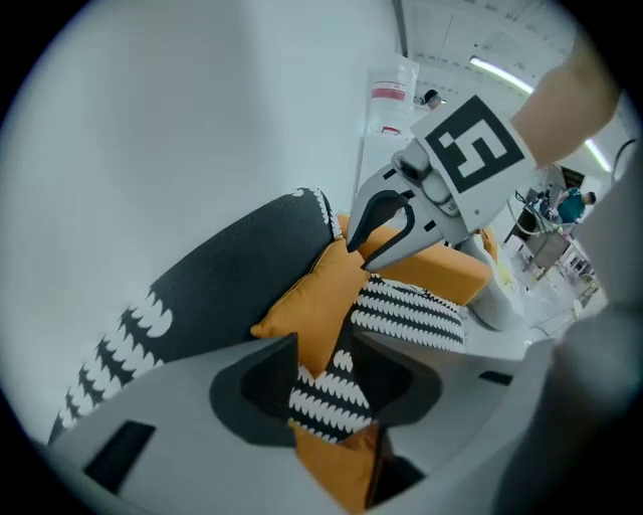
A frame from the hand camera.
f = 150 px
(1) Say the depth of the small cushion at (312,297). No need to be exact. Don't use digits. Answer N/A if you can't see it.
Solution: thirty-three centimetres
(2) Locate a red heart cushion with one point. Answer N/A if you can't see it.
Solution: N/A
